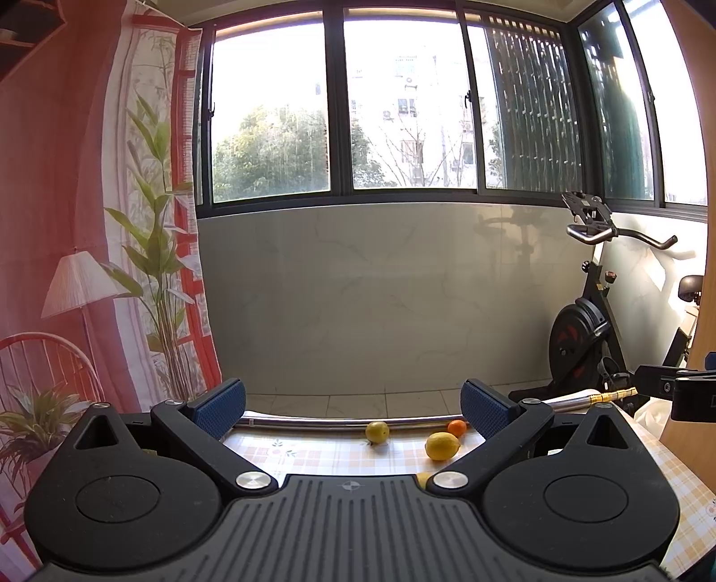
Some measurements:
Of the spot at pixel (102, 313) and the spot at pixel (624, 166), the lower depth value goes to the spot at pixel (102, 313).
The estimated depth of the spot at pixel (591, 136) from the camera is 1.45 m.
The distance from the camera to the spot at pixel (445, 58) comes out to 1.44 m.
Seen from the camera, the spot at pixel (364, 336) lies at a depth of 1.67 m.
